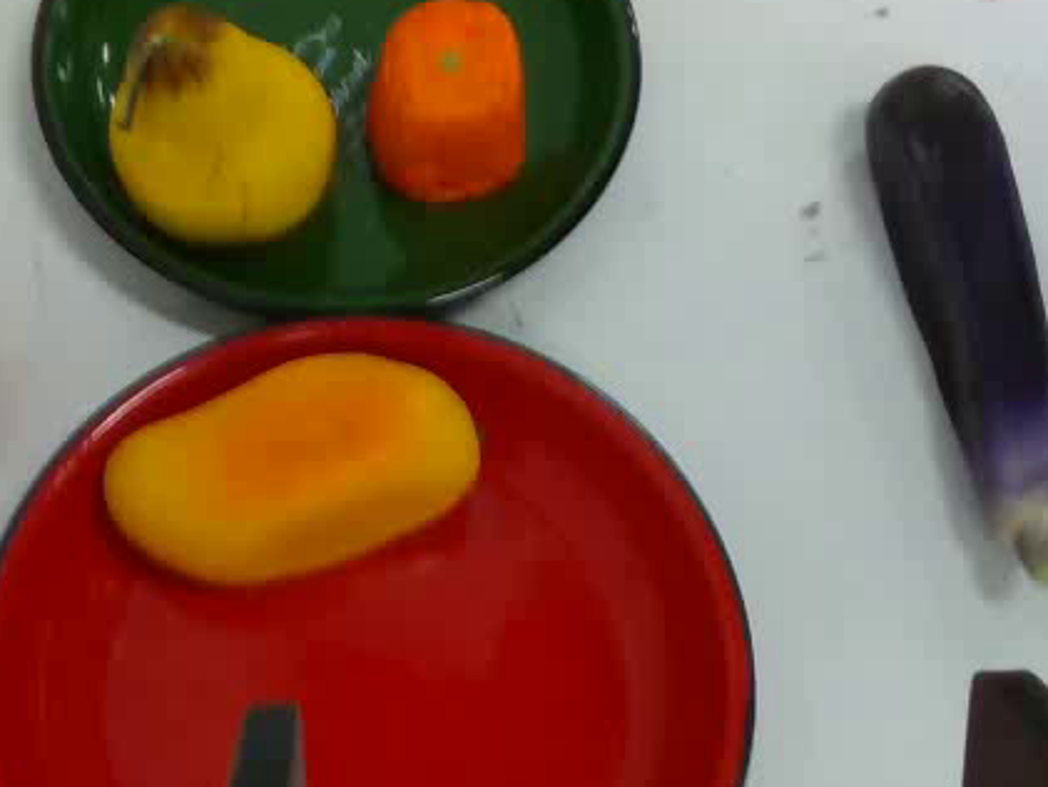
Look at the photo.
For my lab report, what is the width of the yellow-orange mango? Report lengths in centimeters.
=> ~6.7 centimeters
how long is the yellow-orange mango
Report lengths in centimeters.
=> ~11.5 centimeters
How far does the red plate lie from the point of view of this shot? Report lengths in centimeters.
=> ~50.4 centimeters
